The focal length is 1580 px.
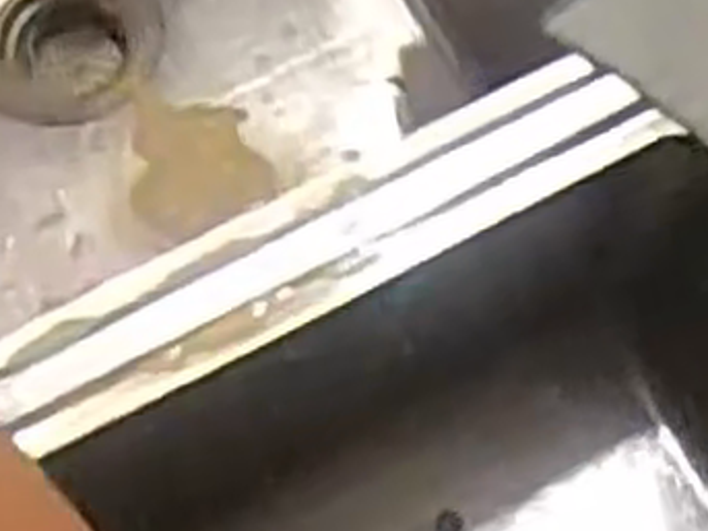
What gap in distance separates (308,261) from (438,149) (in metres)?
0.069

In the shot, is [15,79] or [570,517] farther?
[15,79]

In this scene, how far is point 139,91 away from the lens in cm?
90.1

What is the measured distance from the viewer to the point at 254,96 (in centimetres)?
89.4

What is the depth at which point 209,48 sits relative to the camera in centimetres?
91.8

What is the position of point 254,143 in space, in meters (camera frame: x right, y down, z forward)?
(-0.056, -0.069, 0.899)

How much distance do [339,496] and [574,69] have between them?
277mm

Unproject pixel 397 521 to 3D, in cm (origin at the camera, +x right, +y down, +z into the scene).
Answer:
(2.3, 13.0, 81.9)

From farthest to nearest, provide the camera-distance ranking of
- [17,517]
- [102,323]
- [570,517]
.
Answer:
[570,517] > [102,323] > [17,517]

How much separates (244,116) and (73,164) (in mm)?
99

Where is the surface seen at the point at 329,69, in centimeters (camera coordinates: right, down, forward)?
(-1.4, -11.3, 90.7)

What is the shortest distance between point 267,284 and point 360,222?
0.144 ft

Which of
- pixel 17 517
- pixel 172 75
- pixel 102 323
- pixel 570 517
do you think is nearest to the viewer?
pixel 17 517

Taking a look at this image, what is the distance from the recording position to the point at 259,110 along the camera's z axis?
896 mm

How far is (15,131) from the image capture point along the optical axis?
2.958ft

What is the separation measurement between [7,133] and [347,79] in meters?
0.194

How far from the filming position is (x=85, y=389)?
605 millimetres

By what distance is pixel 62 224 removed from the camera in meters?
0.898

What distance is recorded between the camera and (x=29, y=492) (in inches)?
15.10

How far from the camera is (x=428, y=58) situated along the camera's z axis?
0.910 m

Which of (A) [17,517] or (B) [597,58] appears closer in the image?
(A) [17,517]

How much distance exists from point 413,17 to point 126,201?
196 millimetres

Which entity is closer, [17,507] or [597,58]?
[17,507]
